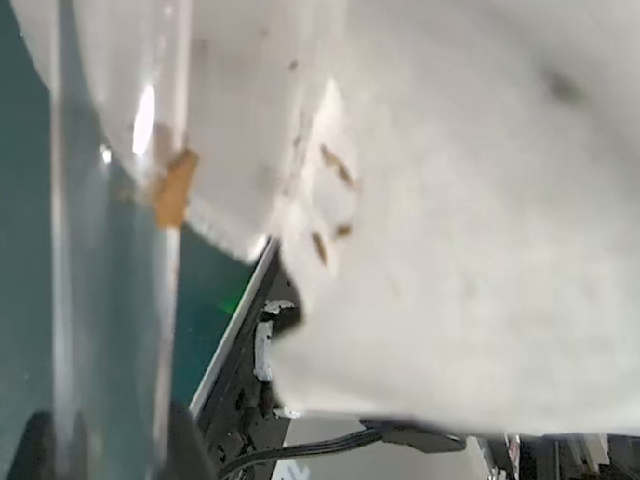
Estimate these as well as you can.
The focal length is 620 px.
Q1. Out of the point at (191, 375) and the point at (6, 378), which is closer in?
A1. point at (6, 378)

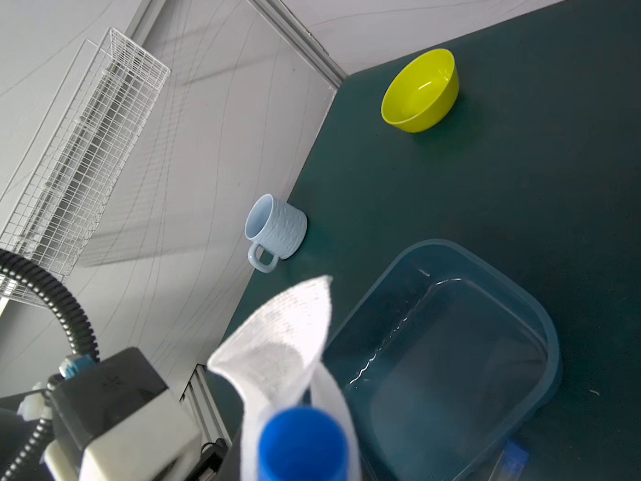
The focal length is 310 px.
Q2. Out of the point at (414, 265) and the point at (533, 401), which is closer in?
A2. point at (533, 401)

